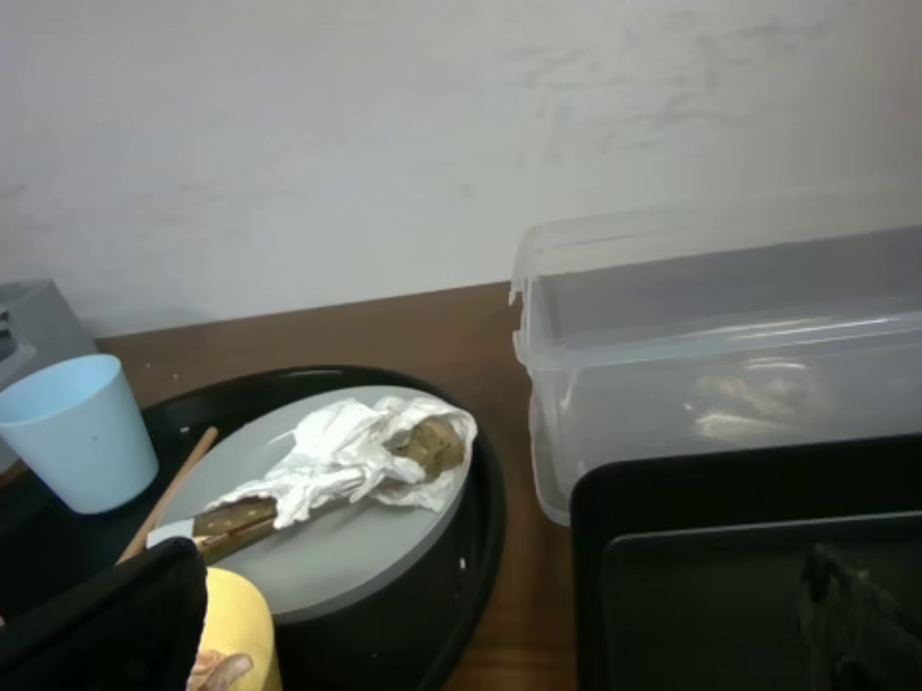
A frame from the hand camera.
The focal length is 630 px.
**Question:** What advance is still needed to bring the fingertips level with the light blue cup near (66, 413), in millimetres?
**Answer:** That'd be 236 mm.

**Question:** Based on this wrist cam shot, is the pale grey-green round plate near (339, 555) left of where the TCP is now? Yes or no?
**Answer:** Yes.

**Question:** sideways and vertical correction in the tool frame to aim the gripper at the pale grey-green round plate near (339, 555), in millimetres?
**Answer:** It's 87 mm to the left and 171 mm down in the gripper's frame.

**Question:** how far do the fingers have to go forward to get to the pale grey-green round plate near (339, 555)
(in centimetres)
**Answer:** Roughly 18.5 cm ahead of the tips.

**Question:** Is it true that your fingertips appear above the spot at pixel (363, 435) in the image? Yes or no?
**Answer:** No.

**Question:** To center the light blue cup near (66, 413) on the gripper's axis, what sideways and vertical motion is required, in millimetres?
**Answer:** Aligning the claw with the light blue cup near (66, 413) in the gripper's own frame takes 252 mm to the left and 114 mm down.

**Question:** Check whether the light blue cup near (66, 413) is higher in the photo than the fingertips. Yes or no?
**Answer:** Yes.

